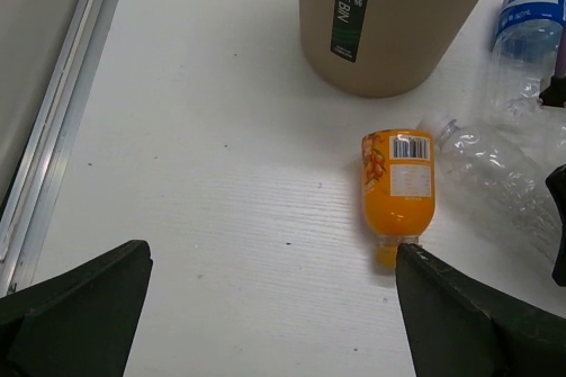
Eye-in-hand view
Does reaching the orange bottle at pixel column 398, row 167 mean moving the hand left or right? Right.
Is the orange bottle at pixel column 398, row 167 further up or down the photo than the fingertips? Up.
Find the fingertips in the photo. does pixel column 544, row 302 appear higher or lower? Lower.
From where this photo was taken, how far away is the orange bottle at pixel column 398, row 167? Roughly 36.5 centimetres.
